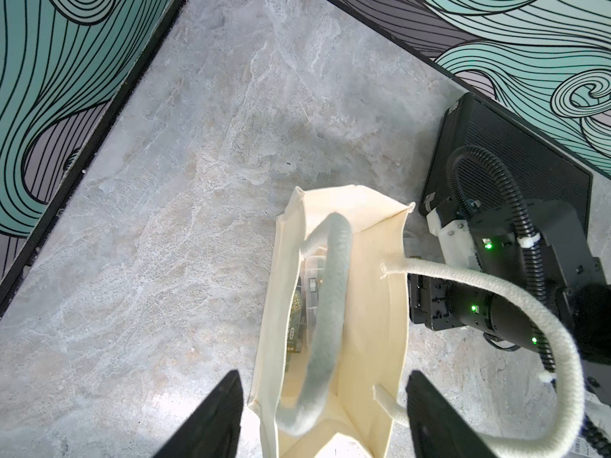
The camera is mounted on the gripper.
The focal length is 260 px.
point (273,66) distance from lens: 0.430 m
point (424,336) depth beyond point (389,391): 0.157 m
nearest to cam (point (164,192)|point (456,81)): Point (164,192)
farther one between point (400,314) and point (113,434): Point (113,434)
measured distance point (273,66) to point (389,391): 0.456 m
